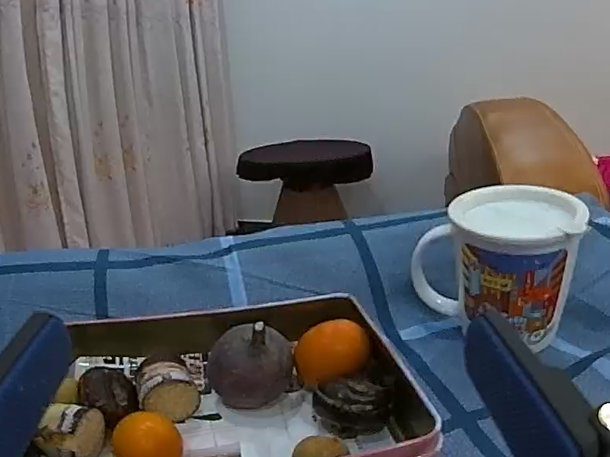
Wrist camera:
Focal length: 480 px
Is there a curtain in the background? Yes, on the left.
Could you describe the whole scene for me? In the foreground, a shallow tray holds orange, dark purple and brown produce-like items, with dark blue gripper fingers on either side. A white mug with a colorful printed design stands to the right on a blue checked cloth. Behind them are a pale floral curtain, a dark-topped stool, a plain light wall and a tan rounded piece that looks like furniture.
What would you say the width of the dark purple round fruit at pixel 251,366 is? ~51 mm.
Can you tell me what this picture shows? A tray of assorted fruit- and vegetable-like items and a white mug with a colorful picture sit on a blue checked cloth, seen between two gripper fingers.
